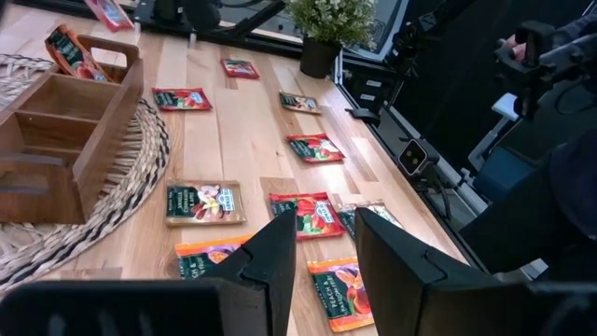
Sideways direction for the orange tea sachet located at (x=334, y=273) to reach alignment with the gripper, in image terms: left.
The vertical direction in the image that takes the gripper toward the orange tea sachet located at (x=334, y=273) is down.
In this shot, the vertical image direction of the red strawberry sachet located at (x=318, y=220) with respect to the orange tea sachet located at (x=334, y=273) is up.
